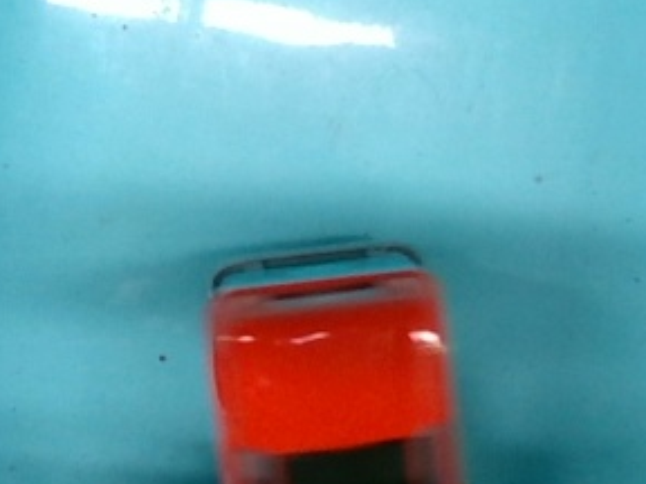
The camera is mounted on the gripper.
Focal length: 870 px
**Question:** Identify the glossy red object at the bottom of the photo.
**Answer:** It looks like a toy vehicle, such as a small car or truck.

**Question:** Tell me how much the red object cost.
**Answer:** Its price can't be told from the photo.

**Question:** depth from camera for the surface at column 126, row 247
Round it.
**Answer:** 8 in

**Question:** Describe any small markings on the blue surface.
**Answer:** The blue surface has a few small dark specks scattered across it.

**Question:** What depth would a depth sensor at the camera report for the spot located at column 342, row 480? Round it.
**Answer:** 6 in

**Question:** Is the surface at column 180, row 137 less than 4 in away from where the picture was taken?
**Answer:** no

